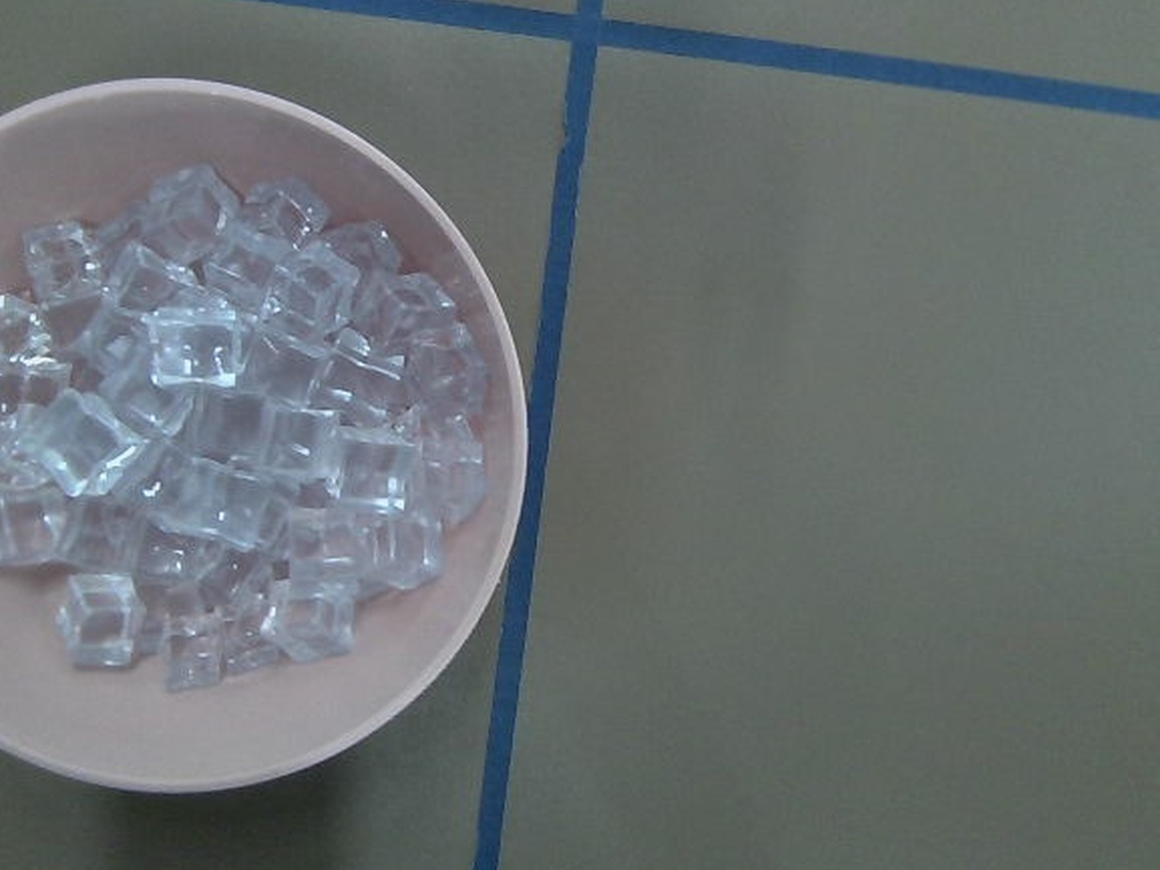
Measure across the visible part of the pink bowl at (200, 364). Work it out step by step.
Physical size: about 20.0 cm
Edges: (200, 83), (200, 788)
Size in pixels = 788 - 83 = 705 px
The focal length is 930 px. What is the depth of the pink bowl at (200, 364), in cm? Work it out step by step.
Distance from the camera = focal length * physical size / size in pixels = 930 * 20.0 / 705 = 26.4 cm
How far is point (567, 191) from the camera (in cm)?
35.9
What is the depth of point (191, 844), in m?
0.364
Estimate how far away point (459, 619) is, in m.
0.272
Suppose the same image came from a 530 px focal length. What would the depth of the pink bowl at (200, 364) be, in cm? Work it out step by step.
Distance from the camera = focal length * physical size / size in pixels = 530 * 20.0 / 705 = 15.0 cm
